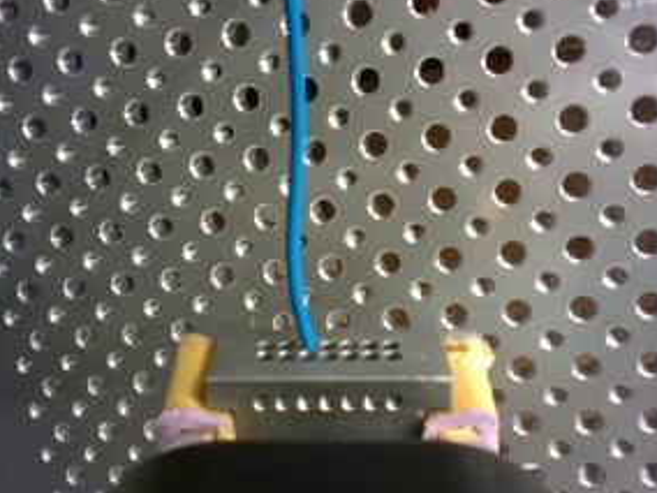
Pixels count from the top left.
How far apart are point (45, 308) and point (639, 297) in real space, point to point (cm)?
21.3

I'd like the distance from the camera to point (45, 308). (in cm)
26.7

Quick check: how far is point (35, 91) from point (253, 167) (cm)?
8.2

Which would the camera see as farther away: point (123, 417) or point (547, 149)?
point (123, 417)

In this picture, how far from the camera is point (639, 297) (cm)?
22.4

